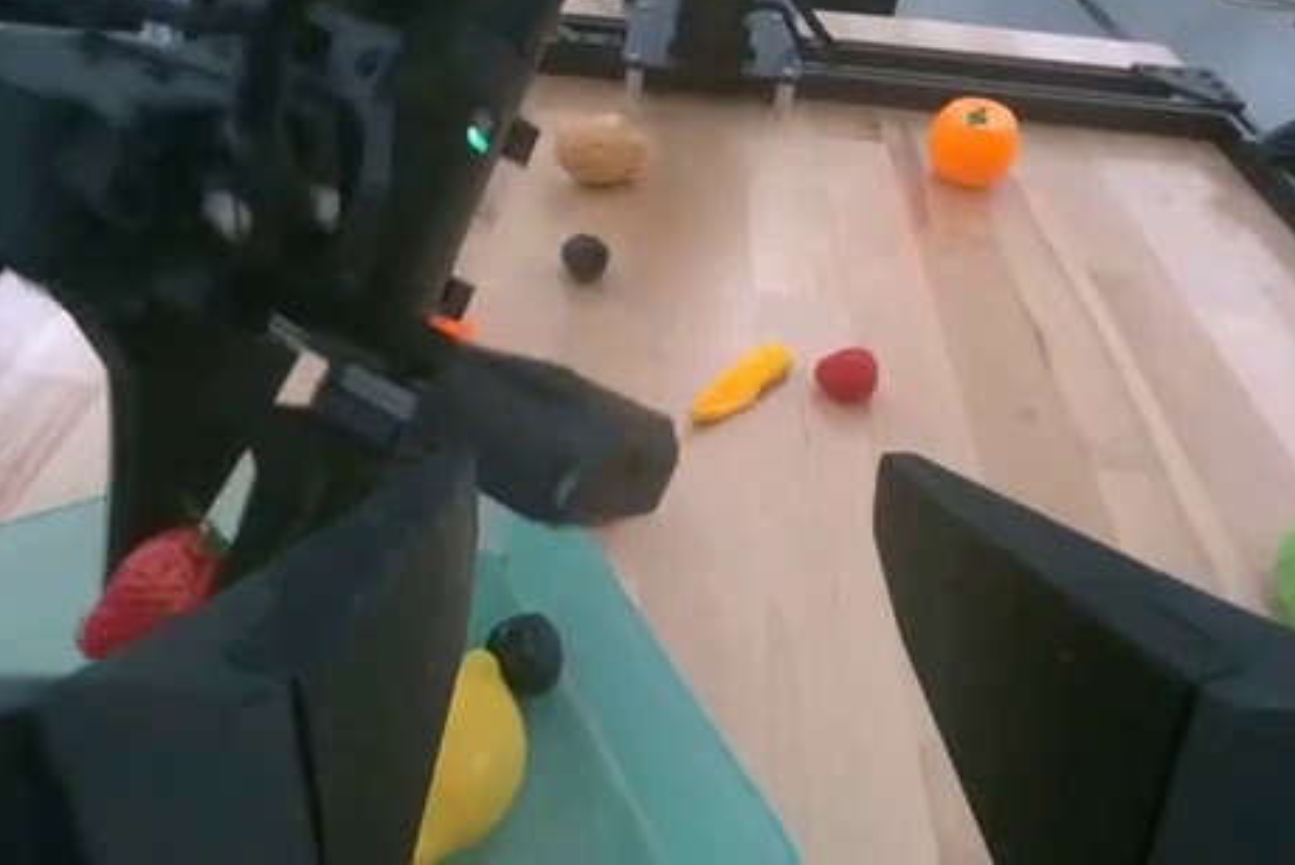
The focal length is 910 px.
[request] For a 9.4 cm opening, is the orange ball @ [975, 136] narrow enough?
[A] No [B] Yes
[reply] [B]
